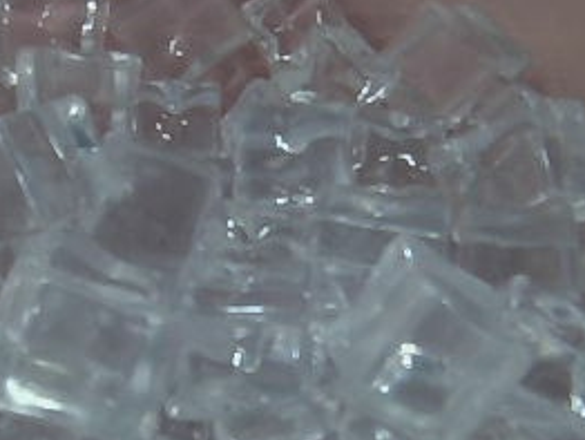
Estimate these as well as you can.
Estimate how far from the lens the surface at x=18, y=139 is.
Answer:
I'd estimate 7.3 inches.
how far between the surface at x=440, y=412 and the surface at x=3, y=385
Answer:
Straight line: 2.7 inches.
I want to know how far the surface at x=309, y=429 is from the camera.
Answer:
It's 6.3 inches away.
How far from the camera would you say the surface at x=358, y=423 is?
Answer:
Roughly 6.3 inches from the viewpoint.
